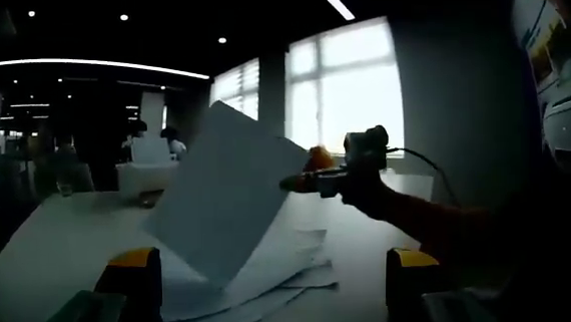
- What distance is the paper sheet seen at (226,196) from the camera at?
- Around 33.2 cm
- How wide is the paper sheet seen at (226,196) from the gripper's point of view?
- Around 17.6 cm
